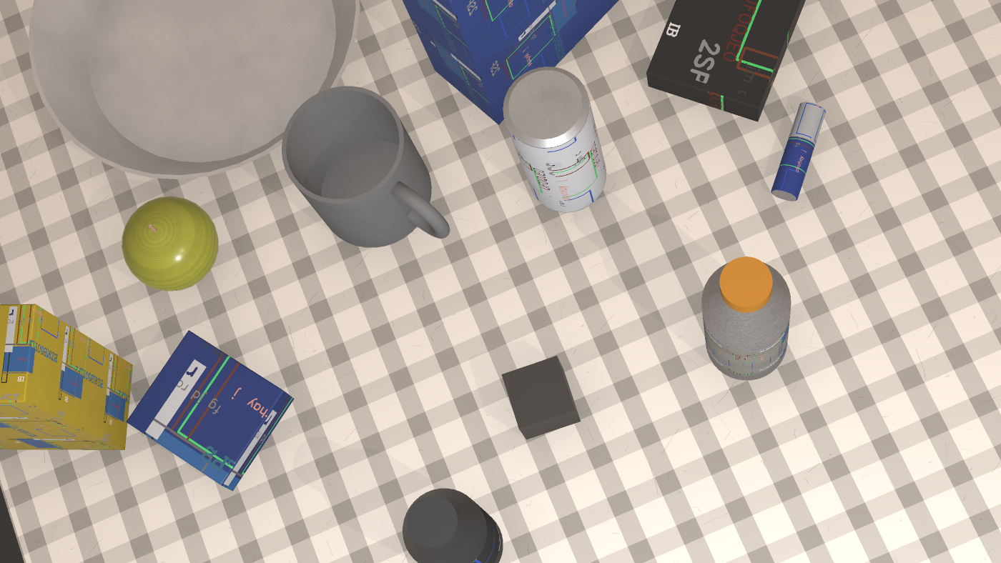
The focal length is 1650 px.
Based on this photo, what's the distance between the box at pixel [210, 410] and the can at pixel [555, 138]? Answer: around 29.9 cm
Ranking the bottle at pixel [450, 529] and the mug at pixel [352, 161] by distance from the camera, which comes out farther? Answer: the mug
Depth of the box at pixel [210, 410] from the viewer? Answer: around 108.9 cm
